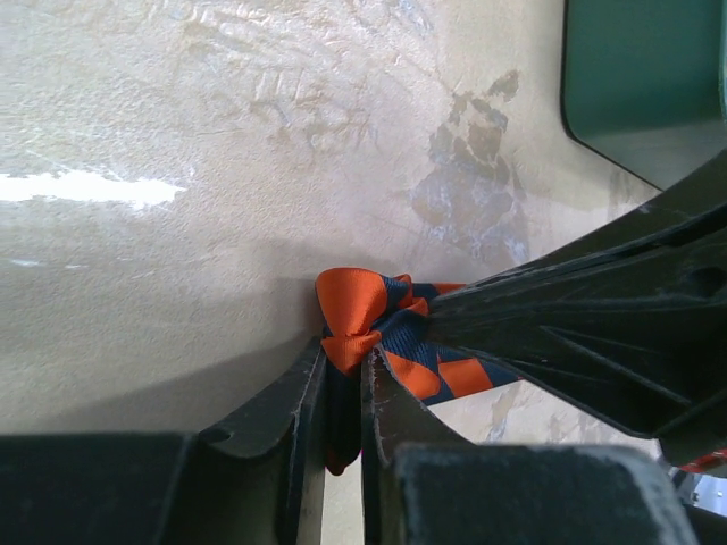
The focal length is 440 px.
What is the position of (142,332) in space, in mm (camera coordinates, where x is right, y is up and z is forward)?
(-62, -15, 119)

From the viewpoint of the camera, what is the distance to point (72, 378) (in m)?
0.108

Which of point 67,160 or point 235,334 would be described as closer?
point 67,160

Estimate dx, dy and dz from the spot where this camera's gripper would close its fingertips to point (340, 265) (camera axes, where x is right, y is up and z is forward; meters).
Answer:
(-0.003, 0.028, 0.016)

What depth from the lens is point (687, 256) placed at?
0.356ft

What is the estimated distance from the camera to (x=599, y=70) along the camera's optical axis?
0.259m

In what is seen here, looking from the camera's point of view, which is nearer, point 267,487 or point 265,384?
point 267,487

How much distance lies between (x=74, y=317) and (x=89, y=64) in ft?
0.205

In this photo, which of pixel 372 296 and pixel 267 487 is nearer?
pixel 267 487

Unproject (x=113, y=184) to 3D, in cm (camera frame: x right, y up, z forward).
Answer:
(-6.6, 2.3, 11.2)

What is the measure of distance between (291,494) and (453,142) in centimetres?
17.7

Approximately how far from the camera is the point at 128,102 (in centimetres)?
11.4

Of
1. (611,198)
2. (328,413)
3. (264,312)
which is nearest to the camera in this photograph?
(328,413)

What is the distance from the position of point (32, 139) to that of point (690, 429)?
19.1 cm

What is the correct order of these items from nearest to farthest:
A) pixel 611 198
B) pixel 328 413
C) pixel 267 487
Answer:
pixel 267 487 → pixel 328 413 → pixel 611 198

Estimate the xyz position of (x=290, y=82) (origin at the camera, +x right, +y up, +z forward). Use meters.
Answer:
(-0.027, 0.064, 0.146)

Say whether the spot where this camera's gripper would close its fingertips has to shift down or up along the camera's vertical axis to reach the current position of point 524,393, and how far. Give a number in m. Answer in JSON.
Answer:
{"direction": "down", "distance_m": 0.046}

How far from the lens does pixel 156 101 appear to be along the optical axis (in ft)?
0.389

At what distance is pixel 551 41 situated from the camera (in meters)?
0.269

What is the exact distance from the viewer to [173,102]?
4.78 inches

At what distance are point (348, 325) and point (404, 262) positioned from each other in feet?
0.223

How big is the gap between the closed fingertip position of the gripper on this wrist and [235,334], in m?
0.036

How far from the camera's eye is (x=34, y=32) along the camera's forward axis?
100mm

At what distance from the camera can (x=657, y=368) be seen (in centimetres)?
13.0

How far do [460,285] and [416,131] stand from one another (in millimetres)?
69

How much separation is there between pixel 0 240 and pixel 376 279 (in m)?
0.091

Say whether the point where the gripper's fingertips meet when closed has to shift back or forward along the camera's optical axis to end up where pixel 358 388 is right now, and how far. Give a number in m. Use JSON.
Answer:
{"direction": "back", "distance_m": 0.024}
